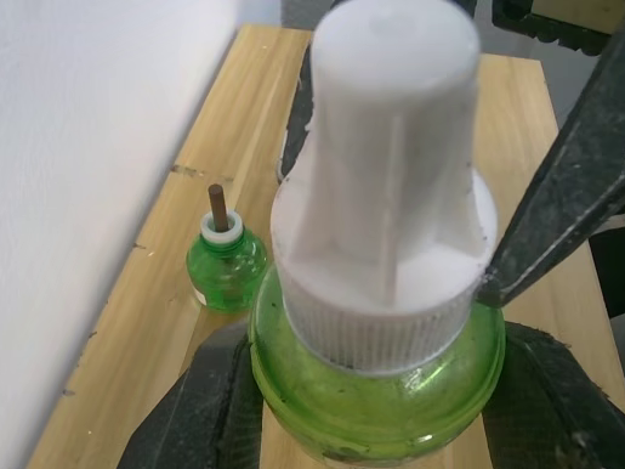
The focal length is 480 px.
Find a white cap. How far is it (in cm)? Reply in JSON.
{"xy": [363, 266], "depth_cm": 5.6}
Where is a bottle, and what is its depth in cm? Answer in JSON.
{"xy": [226, 261], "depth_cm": 23.9}
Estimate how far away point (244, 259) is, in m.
0.244
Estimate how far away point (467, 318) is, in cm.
7.0
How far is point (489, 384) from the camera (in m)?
0.073
